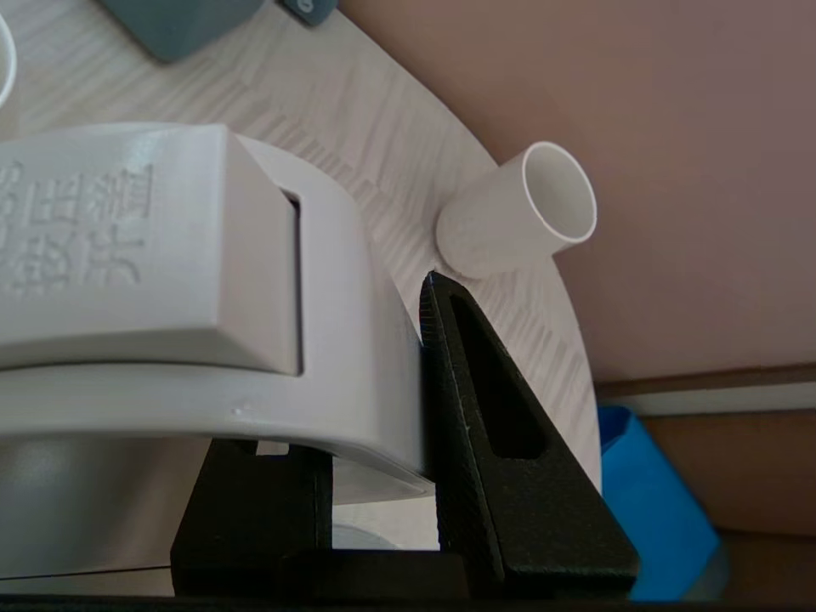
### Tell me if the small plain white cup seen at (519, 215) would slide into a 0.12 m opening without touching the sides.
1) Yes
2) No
1)

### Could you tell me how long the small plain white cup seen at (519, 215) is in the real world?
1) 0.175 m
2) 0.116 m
2)

